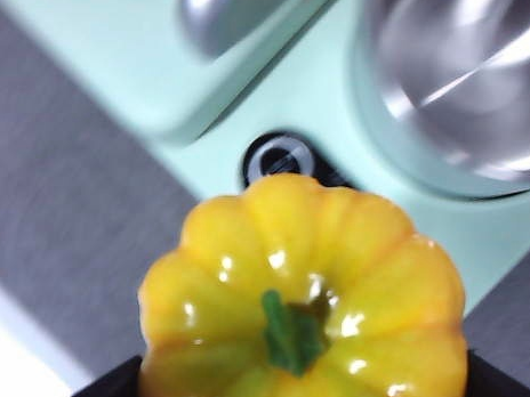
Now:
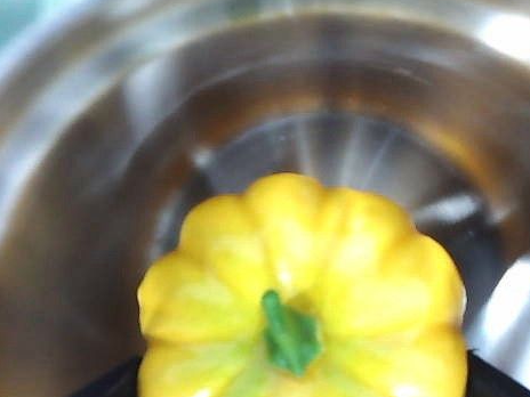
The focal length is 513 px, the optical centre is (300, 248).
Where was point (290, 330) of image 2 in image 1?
moved
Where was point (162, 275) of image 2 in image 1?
moved
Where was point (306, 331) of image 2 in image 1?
moved
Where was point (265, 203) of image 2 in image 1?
moved
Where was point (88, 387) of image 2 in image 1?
on the gripper
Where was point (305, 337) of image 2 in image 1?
moved
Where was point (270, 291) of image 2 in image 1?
moved
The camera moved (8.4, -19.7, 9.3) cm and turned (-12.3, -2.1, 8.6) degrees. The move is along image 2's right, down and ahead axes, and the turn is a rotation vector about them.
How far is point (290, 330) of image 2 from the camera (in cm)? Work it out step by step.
In image 1: it moved, so can't triangulate
Depth ~ 9.5 cm
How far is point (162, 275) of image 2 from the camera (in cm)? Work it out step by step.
In image 1: it moved, so can't triangulate
Depth ~ 10.5 cm
